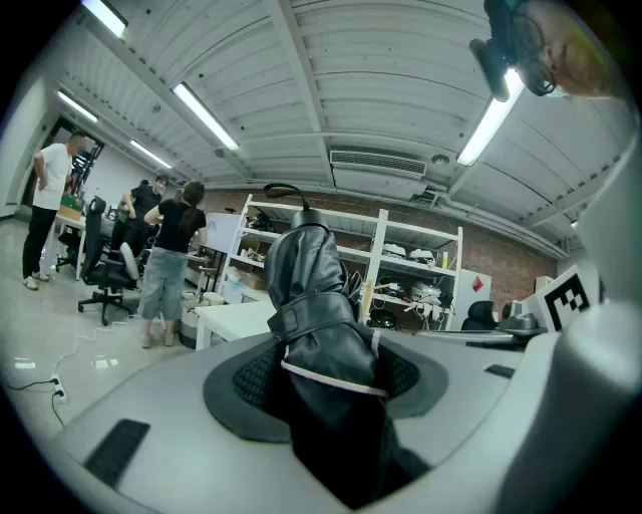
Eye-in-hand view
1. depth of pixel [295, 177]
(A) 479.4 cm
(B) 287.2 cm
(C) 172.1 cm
(B)
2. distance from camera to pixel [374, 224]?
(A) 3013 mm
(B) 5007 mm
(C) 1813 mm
(C)
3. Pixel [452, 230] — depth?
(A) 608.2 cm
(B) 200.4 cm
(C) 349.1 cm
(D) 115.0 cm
(B)
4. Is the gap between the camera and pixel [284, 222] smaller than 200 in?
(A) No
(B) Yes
(B)
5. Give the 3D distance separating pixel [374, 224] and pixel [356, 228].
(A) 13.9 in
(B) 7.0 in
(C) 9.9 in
(A)
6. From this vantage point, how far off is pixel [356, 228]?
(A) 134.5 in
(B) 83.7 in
(B)
